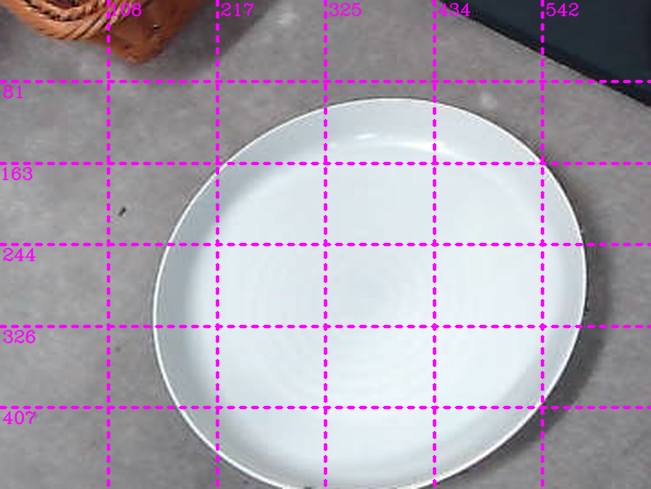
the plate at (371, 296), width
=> 7.3in
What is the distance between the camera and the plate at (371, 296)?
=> 14.0in
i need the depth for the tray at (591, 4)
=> 14.9in
